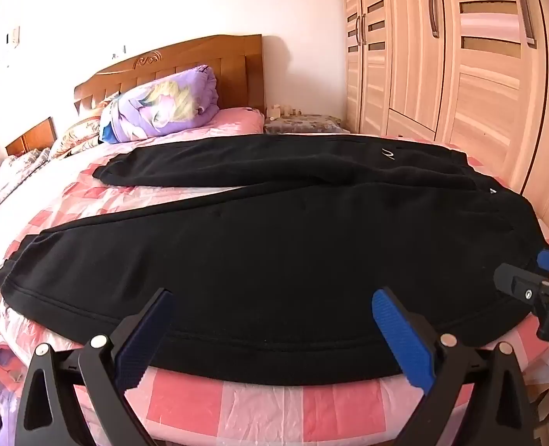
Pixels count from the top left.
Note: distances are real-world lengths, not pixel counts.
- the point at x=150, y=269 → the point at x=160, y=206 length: 5 inches
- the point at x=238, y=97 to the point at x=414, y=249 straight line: 63 inches
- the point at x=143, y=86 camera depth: 42 inches
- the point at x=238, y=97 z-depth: 59 inches
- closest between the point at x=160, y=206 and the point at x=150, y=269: The point at x=150, y=269
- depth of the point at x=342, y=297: 8 inches
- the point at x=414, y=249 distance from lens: 9 inches
